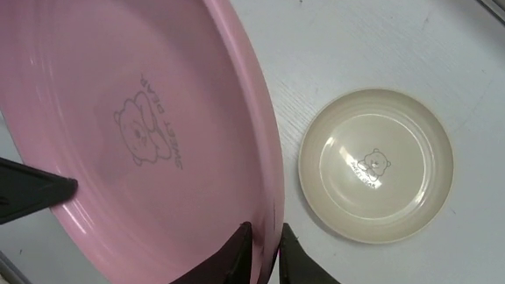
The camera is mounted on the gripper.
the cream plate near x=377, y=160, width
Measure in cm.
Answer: It's about 19.9 centimeters across.
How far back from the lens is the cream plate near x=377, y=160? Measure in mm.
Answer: The camera is 455 millimeters from the cream plate near x=377, y=160.
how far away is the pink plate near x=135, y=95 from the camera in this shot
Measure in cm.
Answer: Maybe 16.9 centimeters.
